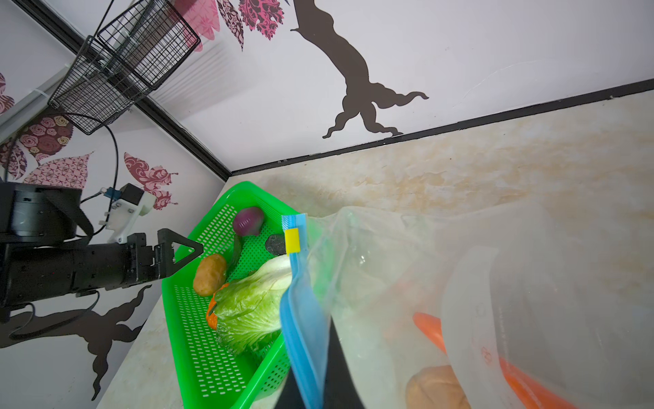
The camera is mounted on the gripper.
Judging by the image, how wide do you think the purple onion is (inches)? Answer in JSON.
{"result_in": 2.6}

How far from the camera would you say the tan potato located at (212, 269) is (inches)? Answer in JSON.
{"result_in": 19.0}

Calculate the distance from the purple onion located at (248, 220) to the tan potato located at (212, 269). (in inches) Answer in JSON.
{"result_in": 4.7}

